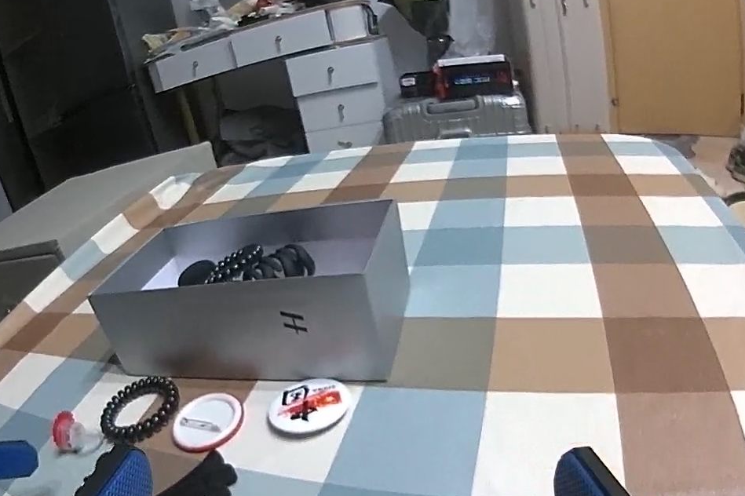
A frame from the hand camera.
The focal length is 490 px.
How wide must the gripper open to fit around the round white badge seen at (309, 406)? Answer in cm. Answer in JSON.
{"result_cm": 4.3}
